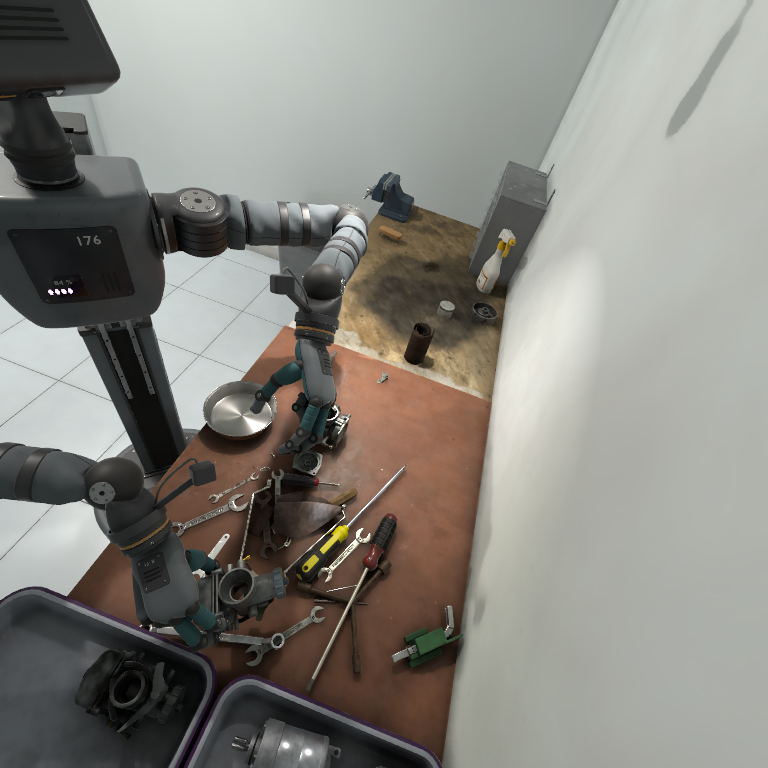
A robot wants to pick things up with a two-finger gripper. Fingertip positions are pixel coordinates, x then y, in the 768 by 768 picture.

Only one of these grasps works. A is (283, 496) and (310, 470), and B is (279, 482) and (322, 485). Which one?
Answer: B

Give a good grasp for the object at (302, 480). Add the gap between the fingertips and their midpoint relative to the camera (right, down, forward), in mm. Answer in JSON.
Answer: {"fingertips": [[279, 481], [321, 482]], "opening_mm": 84, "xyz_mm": [-169, 199, 799]}

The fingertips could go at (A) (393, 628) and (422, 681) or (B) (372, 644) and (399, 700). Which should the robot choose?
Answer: A

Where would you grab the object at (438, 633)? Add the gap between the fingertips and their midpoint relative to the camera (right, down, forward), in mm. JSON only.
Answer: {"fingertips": [[402, 631], [428, 669]], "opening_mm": 65, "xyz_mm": [51, 437, 646]}

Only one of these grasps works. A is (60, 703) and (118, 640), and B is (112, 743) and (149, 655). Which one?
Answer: B

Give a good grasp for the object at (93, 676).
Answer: [[108, 729], [154, 656]]

